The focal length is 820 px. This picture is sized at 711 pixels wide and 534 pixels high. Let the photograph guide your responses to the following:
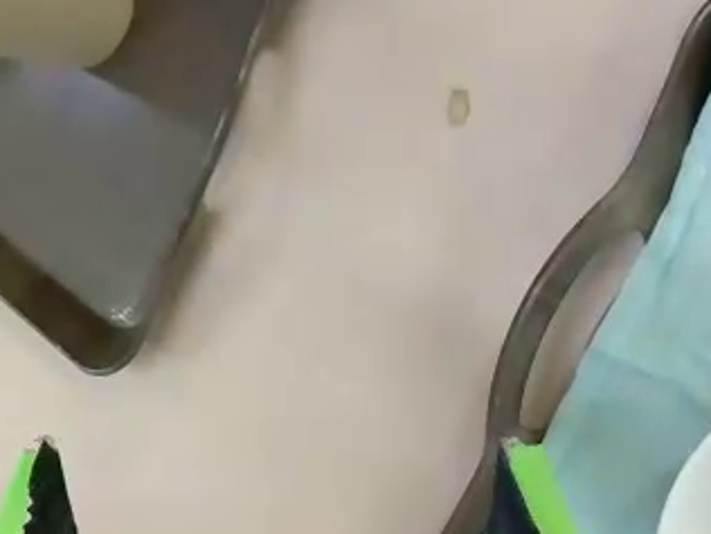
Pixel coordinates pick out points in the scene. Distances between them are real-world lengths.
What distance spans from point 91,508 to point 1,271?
0.150 m

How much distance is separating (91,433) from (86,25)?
0.226 metres

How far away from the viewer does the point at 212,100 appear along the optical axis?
389 mm

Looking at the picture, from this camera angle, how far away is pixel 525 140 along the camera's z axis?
31.9 cm

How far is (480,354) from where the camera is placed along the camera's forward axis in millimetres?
331

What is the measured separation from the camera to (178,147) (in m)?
0.400

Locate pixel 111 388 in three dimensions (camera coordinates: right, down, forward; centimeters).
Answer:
(-13.4, 6.8, 43.3)

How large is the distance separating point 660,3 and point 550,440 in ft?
0.566

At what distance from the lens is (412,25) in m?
0.340

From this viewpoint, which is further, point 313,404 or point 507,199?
point 313,404

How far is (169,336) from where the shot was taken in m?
0.410

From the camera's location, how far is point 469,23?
1.077ft

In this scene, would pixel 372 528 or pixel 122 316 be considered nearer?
pixel 372 528

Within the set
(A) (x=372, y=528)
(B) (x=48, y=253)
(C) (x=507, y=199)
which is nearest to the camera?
(C) (x=507, y=199)

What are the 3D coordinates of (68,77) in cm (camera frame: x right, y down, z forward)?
(-16.3, -10.9, 43.8)

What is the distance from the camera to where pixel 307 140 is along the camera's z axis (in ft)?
1.205

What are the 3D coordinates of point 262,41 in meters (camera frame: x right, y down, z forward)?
(-0.043, -0.107, 0.378)

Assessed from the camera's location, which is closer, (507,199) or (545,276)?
(545,276)

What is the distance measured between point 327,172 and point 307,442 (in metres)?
0.124

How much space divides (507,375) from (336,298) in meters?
0.100

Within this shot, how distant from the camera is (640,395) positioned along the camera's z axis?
0.288 meters

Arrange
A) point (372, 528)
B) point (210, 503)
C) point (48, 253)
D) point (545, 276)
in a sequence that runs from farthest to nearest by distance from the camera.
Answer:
point (48, 253), point (210, 503), point (372, 528), point (545, 276)

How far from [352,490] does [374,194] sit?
133 millimetres
